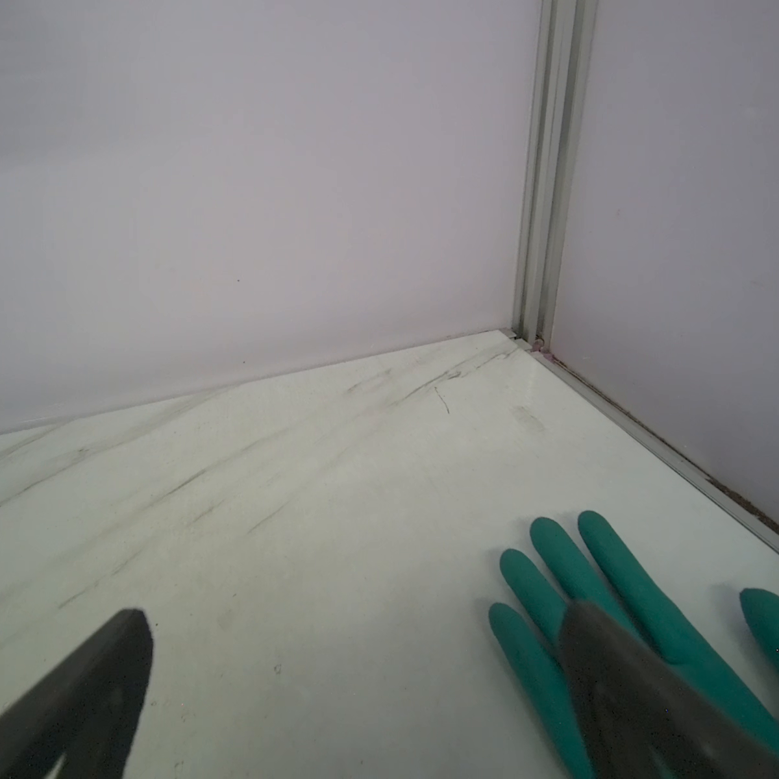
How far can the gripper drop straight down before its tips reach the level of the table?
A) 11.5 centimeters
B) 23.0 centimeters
A
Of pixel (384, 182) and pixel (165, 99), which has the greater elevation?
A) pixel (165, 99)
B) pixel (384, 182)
A
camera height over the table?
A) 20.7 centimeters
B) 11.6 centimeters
A
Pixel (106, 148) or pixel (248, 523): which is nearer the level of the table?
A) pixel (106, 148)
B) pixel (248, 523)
B
